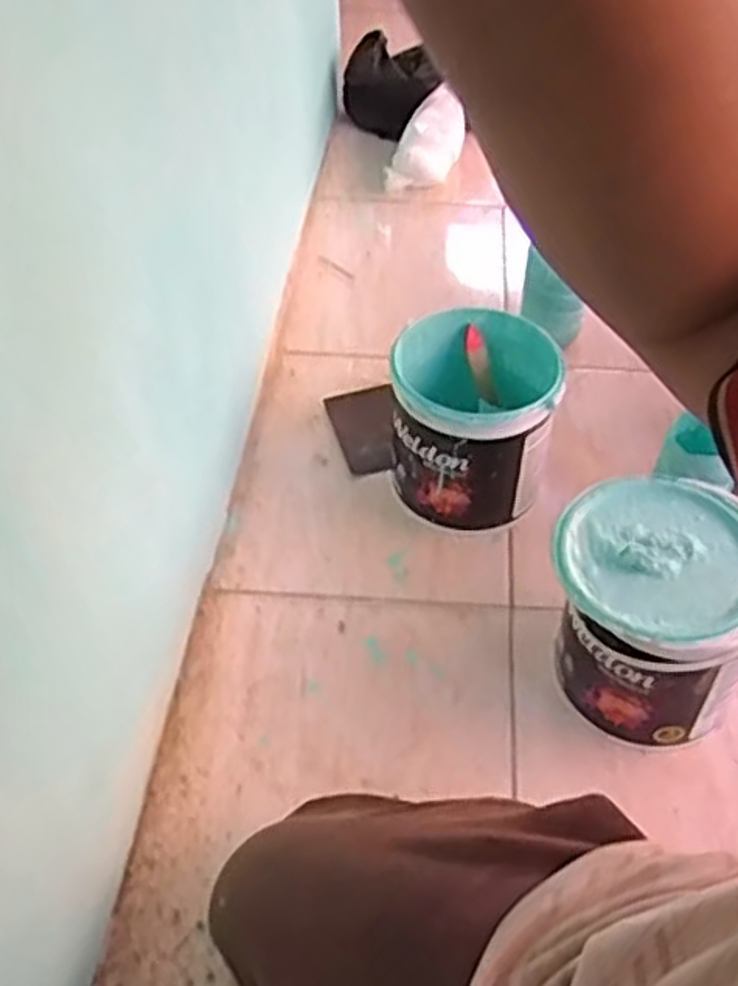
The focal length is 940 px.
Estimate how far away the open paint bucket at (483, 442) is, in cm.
97.0
